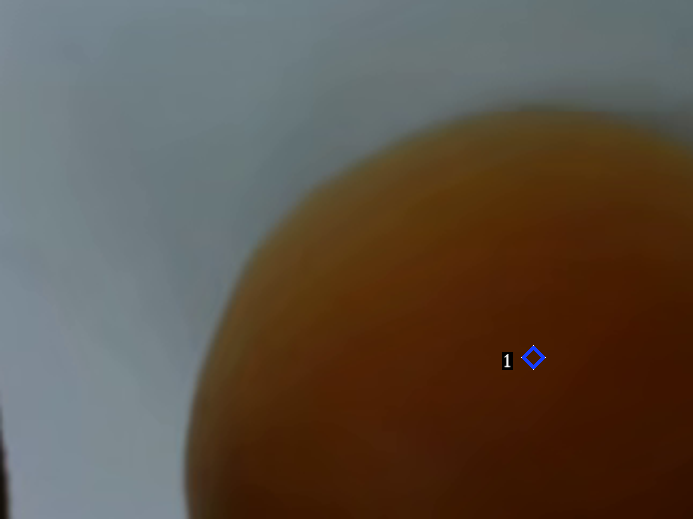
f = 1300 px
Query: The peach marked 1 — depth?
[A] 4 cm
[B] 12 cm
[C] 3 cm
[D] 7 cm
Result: B
